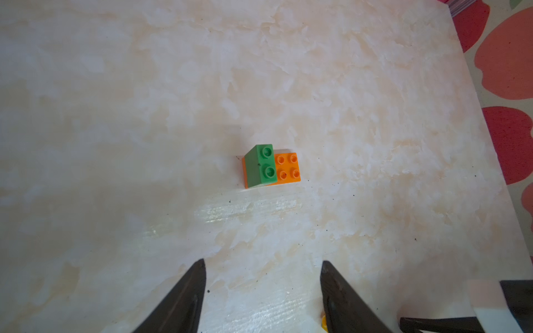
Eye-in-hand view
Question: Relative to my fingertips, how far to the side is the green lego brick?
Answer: left by 0.1 cm

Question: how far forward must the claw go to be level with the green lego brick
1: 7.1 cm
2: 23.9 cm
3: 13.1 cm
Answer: 1

